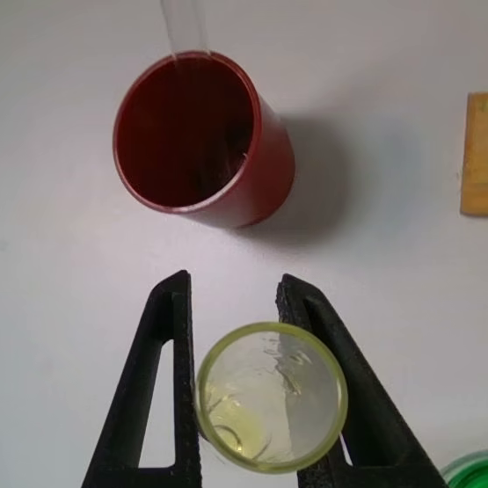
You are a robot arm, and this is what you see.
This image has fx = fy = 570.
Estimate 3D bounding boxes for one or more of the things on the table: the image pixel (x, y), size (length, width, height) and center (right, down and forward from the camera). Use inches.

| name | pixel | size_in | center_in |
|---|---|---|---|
| red plastic cup | [194, 137] | [3.2, 3.2, 3.7] | [-0.6, -2.0, 13.2] |

